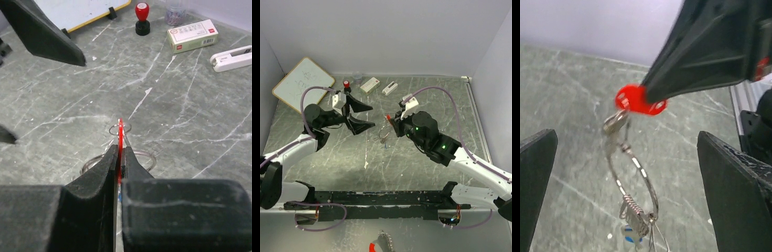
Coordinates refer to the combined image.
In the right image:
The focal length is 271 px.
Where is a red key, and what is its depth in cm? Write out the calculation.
Pixel: (640, 99)
Edges: (638, 113), (644, 87)
Span in the image = sqrt((644 - 638)^2 + (113 - 87)^2) = 27 px
Real span ≈ 2.1 cm
Depth = focal length * real span / span in the image = 271 * 2.1 / 27 = 21.1 cm
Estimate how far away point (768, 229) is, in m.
0.08
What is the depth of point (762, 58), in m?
0.20
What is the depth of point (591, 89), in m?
0.64
